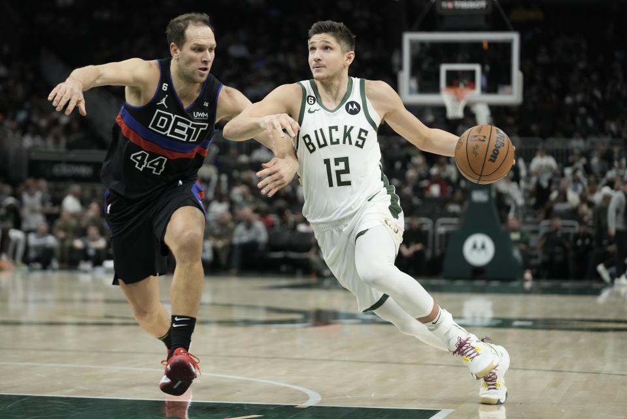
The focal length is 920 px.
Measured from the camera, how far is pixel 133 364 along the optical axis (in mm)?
6867

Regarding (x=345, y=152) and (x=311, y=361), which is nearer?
(x=345, y=152)

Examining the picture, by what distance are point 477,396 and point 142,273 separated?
7.57ft

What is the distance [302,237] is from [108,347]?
10987 mm

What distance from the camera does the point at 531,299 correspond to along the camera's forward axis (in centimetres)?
1320

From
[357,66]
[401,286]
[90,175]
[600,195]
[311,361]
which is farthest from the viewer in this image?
[357,66]

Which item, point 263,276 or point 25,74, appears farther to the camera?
point 25,74

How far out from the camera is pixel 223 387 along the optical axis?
5.89 m

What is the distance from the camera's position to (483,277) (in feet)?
56.0

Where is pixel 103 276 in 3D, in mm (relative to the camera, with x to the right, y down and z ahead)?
(-4115, 1314, 17953)

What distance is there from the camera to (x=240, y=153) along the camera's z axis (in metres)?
22.6

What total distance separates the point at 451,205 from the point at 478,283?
2.39 meters

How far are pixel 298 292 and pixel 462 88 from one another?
4741 mm

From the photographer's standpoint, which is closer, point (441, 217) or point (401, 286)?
point (401, 286)

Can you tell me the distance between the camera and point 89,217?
65.0 ft

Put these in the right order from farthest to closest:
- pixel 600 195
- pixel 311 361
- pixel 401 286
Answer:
1. pixel 600 195
2. pixel 311 361
3. pixel 401 286

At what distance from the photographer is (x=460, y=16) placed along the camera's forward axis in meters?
16.5

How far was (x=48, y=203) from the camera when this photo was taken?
69.6ft

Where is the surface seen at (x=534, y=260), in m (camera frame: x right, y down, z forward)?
(4.22, 0.97, 17.48)

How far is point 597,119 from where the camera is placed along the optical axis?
867 inches

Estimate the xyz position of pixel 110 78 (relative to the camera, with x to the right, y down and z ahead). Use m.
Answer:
(-1.22, -0.79, 5.52)

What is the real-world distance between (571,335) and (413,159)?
456 inches

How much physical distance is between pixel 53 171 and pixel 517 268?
11876 millimetres
